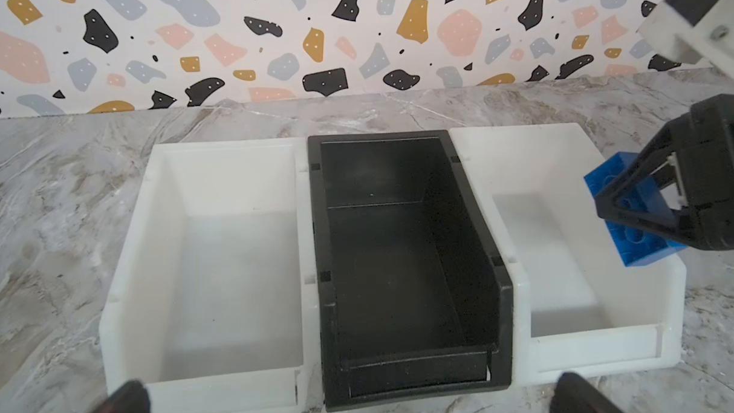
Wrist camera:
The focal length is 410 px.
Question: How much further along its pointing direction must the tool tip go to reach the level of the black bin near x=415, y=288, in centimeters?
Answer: 19.4 cm.

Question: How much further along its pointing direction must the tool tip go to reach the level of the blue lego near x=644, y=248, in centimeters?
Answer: 14.6 cm.

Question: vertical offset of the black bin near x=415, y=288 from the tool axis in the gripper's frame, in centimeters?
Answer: 13.9 cm down.

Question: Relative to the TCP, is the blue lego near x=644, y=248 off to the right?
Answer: Yes.

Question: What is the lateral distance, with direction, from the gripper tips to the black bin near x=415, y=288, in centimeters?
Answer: 5.7 cm to the right.

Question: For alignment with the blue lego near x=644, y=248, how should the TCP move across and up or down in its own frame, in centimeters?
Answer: 19.0 cm to the right, 6.8 cm down.

